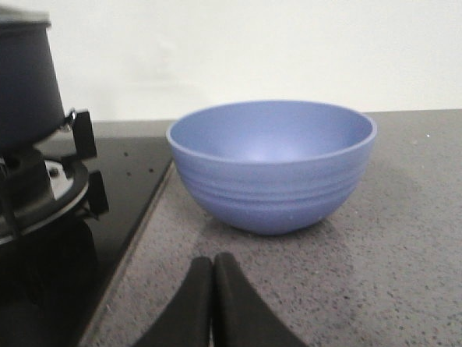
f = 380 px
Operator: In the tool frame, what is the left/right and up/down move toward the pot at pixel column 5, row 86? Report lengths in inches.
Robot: 5.7 inches to the left; 1.5 inches up
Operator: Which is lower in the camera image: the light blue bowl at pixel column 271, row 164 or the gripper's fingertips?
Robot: the gripper's fingertips
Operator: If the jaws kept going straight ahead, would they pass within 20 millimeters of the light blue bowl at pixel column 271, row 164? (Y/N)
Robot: N
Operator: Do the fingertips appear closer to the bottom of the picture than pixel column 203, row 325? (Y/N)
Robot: N
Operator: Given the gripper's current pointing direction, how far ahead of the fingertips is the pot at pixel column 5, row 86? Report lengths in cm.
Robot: 17.7 centimeters
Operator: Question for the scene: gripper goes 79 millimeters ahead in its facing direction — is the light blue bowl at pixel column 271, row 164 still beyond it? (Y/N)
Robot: Y
